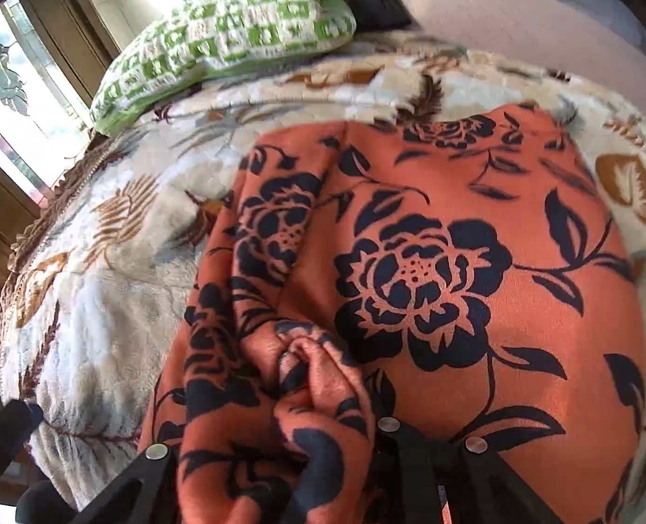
- Please identify which of the spot at (375, 332) and the spot at (387, 461) is nearest the camera. Reply in plain English.
- The spot at (387, 461) is nearer the lens.
- Can you tell how far the spot at (327, 198) is from the camera? Reply in plain English.
- About 15.8 cm.
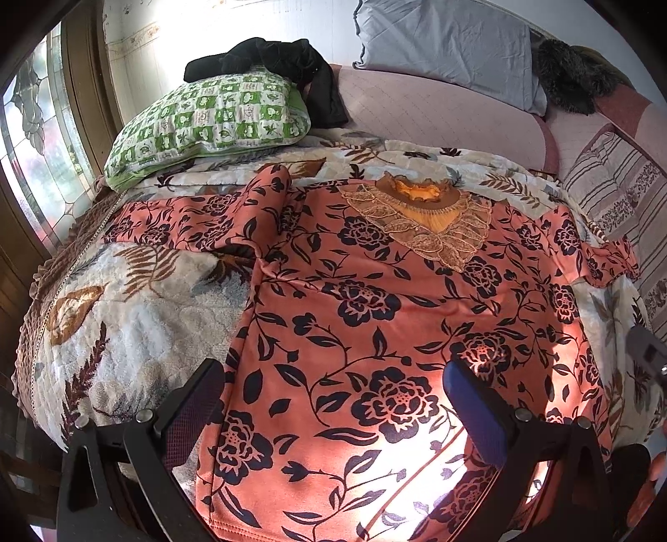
- Please identify which of the spot at (292, 183) and the spot at (376, 96) is nearest the camera. Reply in plain English.
- The spot at (292, 183) is nearer the lens.
- Can you tell how far the spot at (358, 453) is from the camera? Reply in plain English.
- About 17.5 cm.
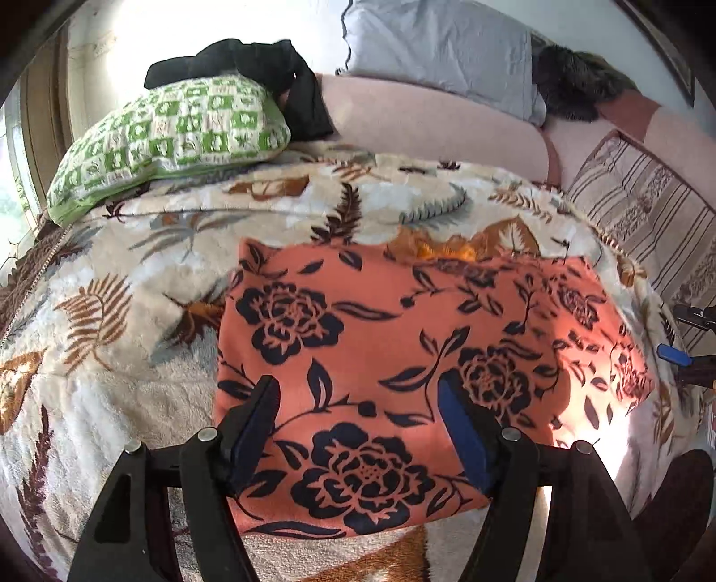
- Please identify which of the spot at (334, 247) and the spot at (182, 112) is nearest the camera. Reply in plain English.
- The spot at (334, 247) is nearer the lens.
- Can you tell how far the spot at (472, 427) is from the camera? Reply in plain English.
- About 7.5 cm.
